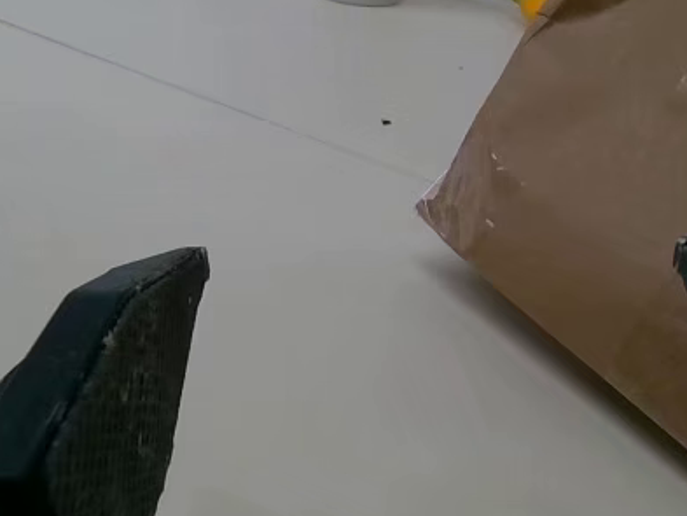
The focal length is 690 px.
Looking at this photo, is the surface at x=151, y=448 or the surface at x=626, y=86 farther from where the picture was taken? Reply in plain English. Given the surface at x=151, y=448 and the surface at x=626, y=86, the farther one from the lens is the surface at x=626, y=86.
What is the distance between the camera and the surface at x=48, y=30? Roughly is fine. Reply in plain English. Seen from the camera, the surface at x=48, y=30 lies at a depth of 0.44 meters.
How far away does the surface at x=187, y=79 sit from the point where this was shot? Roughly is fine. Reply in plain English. Looking through the camera, the surface at x=187, y=79 is about 0.40 meters away.
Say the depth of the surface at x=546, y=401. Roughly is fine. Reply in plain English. Along the camera's viewing axis, the surface at x=546, y=401 is 0.21 meters out.
